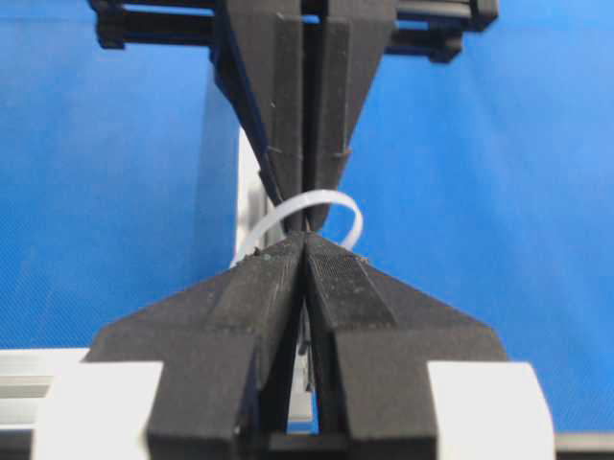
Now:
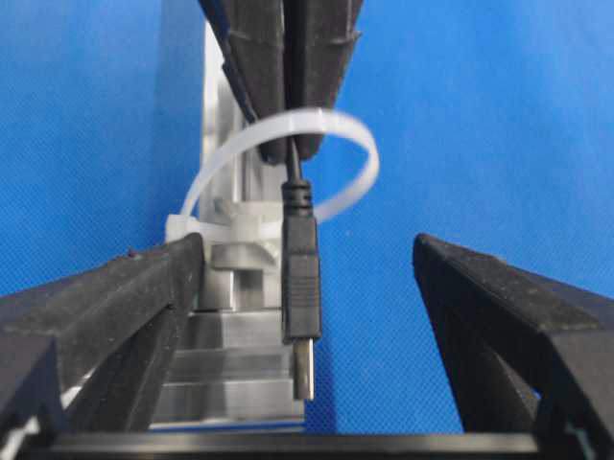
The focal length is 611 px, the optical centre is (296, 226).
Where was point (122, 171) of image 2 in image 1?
[170, 253]
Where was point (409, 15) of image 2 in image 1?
[389, 147]
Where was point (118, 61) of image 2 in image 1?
[167, 175]
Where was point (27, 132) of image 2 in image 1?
[97, 224]
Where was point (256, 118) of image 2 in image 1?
[283, 201]
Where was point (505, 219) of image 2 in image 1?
[465, 294]
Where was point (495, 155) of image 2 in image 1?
[456, 247]
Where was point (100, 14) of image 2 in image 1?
[154, 141]
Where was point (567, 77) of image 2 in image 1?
[510, 192]
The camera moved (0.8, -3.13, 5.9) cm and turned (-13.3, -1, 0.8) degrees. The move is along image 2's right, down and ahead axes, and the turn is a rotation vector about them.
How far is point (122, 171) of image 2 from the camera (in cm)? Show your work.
Same point in image 1: (170, 253)
Lens distortion: small
Corrected for the turn = (170, 253) rotated by (13.3, 1, -0.8) degrees = (179, 112)
Parallax in y = 112 - 171 = -59 px
Pixels from centre = 112 - 226 = -114 px
Depth = (focal length * move down - pixels from centre * move ahead) / parallax = (611 * (-3.13) - (-114) * 5.9) / (-59) = (-1912.43 - (-672.6)) / (-59) = -1239.83 / (-59) = 21.0 cm
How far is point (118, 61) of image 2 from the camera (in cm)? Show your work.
Same point in image 1: (167, 175)
Lens distortion: small
Corrected for the turn = (167, 175) rotated by (13.3, 1, -0.8) degrees = (171, 29)
Parallax in x = 171 - 118 = 53 px
Pixels from centre = 171 - 296 = -125 px
Depth = (focal length * move right - pixels from centre * move ahead) / parallax = (611 * 0.8 - (-125) * 5.9) / 53 = (488.8 - (-737.5)) / 53 = 1226.3 / 53 = 23.1 cm
